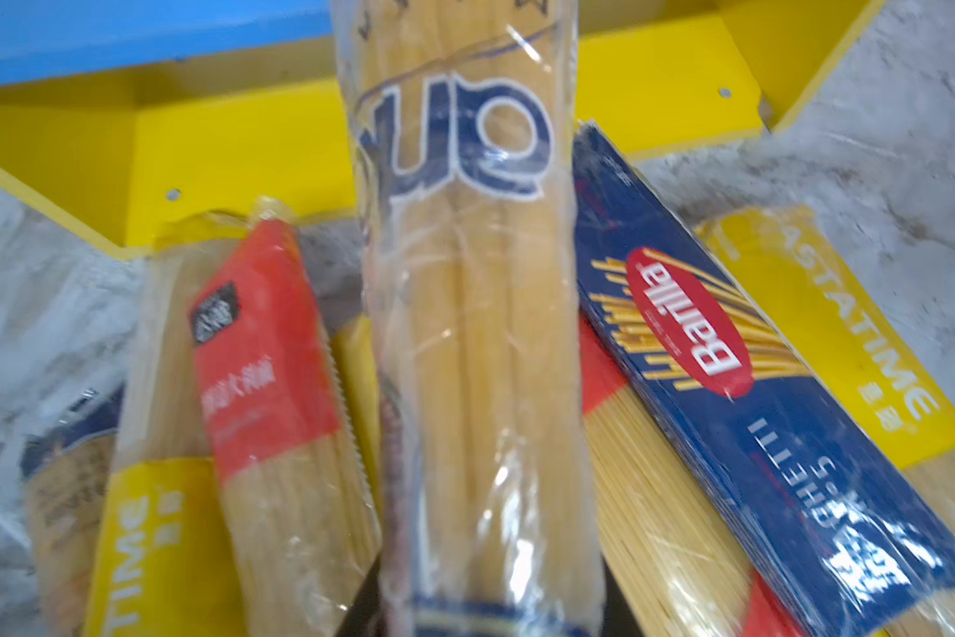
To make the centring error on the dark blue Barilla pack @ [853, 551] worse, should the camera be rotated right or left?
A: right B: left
B
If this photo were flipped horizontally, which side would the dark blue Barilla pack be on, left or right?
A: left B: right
A
